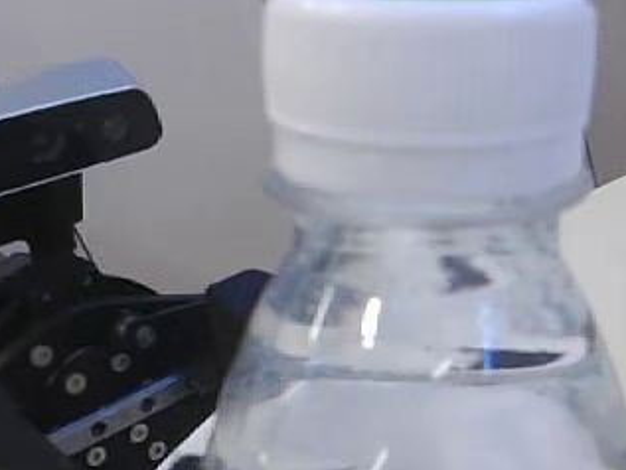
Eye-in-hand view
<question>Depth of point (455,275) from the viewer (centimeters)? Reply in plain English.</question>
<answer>Maybe 9.1 cm.</answer>
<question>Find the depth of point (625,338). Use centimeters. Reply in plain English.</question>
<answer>It's roughly 70.0 cm from the lens.</answer>
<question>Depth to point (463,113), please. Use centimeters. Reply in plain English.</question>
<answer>It's about 8.5 cm away.</answer>
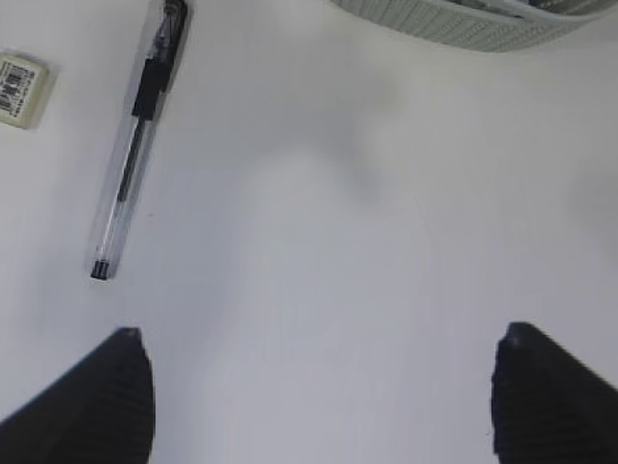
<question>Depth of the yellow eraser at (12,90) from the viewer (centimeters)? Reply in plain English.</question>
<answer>Maybe 31.6 cm.</answer>
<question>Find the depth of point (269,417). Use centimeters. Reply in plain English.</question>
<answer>It's roughly 33.1 cm from the lens.</answer>
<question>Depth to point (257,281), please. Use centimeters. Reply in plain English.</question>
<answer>It's about 33.3 cm away.</answer>
